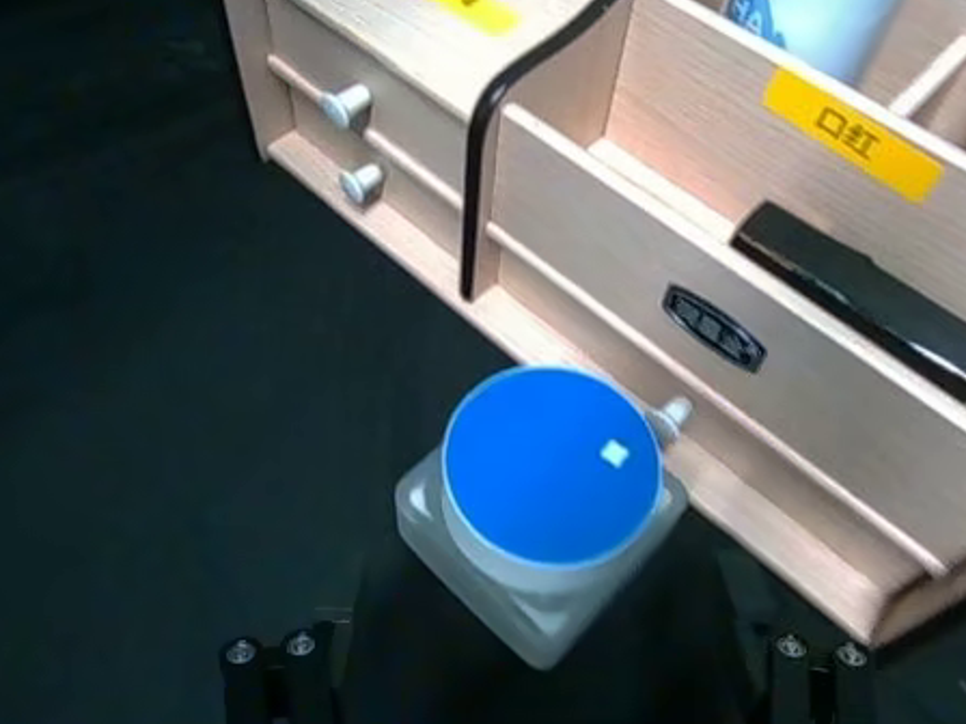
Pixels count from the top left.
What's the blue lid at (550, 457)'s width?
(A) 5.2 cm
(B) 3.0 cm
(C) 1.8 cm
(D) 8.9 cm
(A) 5.2 cm
